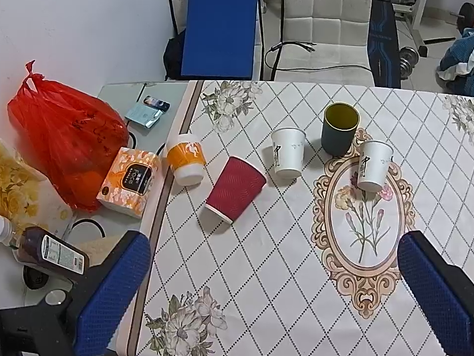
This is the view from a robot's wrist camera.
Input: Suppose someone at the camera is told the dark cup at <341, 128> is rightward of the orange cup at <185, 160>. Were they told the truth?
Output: Yes.
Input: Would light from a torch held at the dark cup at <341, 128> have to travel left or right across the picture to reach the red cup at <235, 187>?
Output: Left.
